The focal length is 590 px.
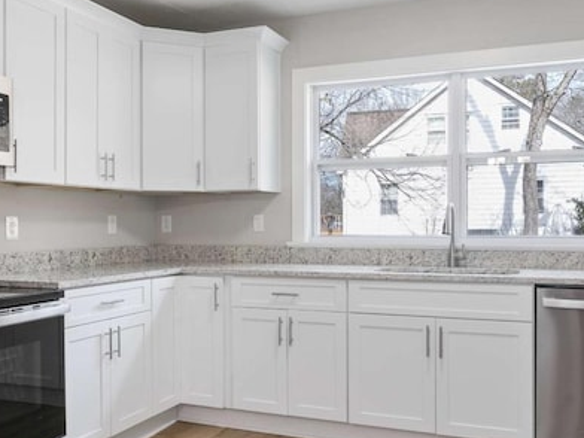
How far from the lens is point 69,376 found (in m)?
2.59

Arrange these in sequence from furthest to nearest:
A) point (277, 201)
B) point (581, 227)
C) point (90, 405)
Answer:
point (277, 201) → point (581, 227) → point (90, 405)

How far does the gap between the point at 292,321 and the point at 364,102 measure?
1505 millimetres

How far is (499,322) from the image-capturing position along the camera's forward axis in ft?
9.05

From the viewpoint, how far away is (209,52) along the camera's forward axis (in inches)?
145

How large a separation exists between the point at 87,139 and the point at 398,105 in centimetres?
185

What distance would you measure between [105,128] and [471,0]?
2207 mm

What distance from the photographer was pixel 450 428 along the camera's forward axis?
9.30 ft

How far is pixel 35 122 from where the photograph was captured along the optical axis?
2.80 meters

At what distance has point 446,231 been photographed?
3.30m

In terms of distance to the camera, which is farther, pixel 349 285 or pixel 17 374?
pixel 349 285

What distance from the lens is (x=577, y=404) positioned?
8.63 ft

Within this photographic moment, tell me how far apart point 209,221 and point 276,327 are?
1116mm

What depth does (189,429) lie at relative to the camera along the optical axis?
3.31m

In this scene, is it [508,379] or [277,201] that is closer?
[508,379]

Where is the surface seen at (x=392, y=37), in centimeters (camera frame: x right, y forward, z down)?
(61, 359, -110)

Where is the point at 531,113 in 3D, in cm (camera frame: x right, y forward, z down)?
(138, 338, -60)

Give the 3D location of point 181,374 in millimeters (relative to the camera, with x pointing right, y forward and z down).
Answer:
(-626, 3336, 881)

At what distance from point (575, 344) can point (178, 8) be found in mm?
2938

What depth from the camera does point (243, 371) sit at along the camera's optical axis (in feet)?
10.6

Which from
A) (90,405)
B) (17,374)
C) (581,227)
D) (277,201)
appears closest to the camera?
(17,374)

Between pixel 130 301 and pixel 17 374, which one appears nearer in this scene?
pixel 17 374

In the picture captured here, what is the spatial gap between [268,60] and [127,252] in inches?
60.6
